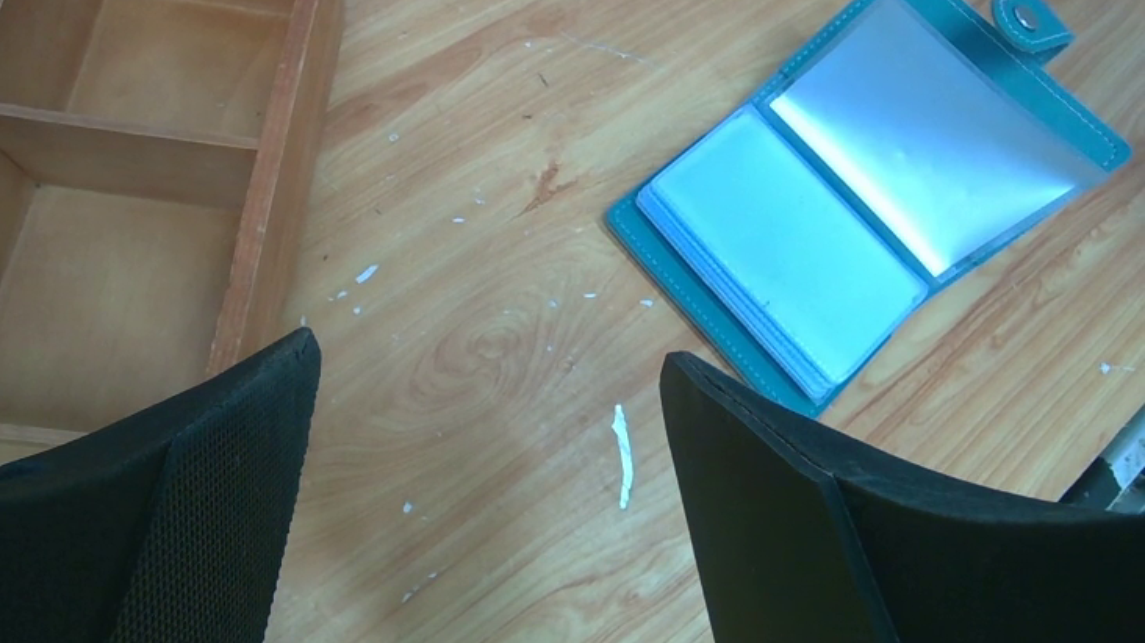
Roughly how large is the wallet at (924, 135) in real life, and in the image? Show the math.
Actual span ≈ 14.8 cm
Endpoints: (699, 329), (1059, 20)
Span in the image = √((1059 - 699)² + (329 - 20)²) = 474 px
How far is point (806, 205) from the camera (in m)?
0.25
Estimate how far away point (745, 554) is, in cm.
10.1
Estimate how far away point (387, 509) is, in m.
0.21
